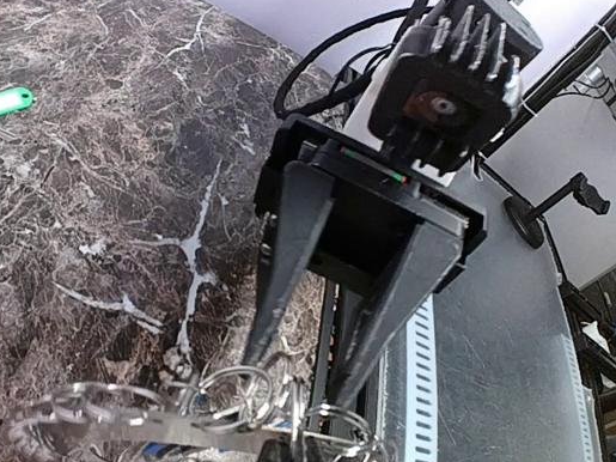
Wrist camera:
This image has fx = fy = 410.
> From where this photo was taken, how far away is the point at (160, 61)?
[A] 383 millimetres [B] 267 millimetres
A
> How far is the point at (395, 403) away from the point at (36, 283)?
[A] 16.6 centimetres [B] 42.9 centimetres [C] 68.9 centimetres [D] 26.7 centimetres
D
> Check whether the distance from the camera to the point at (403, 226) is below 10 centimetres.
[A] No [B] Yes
A
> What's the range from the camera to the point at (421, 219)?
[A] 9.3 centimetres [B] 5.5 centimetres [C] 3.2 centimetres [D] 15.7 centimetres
D
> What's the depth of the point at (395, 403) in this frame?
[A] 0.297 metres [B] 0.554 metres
A
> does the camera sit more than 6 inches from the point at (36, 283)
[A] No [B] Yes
B
